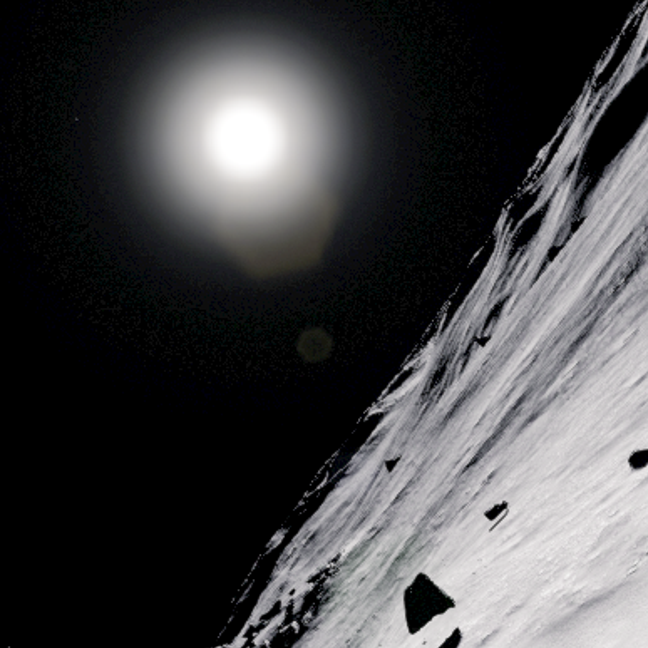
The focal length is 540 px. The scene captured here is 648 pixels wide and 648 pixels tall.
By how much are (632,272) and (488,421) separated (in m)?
10.5

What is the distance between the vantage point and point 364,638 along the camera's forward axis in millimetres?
18883

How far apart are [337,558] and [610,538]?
43.7m

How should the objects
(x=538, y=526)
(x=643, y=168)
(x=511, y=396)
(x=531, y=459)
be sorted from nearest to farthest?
(x=538, y=526)
(x=531, y=459)
(x=511, y=396)
(x=643, y=168)

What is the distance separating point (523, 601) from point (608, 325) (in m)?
14.4

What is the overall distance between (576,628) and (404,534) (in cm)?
2554

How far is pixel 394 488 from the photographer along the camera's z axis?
1916 inches

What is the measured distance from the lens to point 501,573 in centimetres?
656

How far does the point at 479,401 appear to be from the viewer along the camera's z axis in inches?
1363

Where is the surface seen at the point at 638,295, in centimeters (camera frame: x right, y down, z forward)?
(949, -73, 1623)

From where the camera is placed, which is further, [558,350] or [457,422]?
[457,422]

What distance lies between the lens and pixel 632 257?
20582mm

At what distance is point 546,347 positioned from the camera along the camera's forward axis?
2508 cm

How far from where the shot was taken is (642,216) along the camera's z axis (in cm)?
2368

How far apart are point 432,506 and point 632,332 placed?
14.2 metres

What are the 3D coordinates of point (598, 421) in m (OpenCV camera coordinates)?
(5.58, 2.02, 10.59)

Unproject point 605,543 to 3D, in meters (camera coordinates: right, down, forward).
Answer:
(2.52, 1.97, 4.51)

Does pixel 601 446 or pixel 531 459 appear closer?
pixel 601 446

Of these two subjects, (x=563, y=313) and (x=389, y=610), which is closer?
(x=389, y=610)

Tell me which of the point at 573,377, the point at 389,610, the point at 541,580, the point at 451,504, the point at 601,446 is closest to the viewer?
the point at 541,580

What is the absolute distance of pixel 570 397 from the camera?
15059mm

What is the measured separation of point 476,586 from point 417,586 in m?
1.49

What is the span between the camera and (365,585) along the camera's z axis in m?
27.6
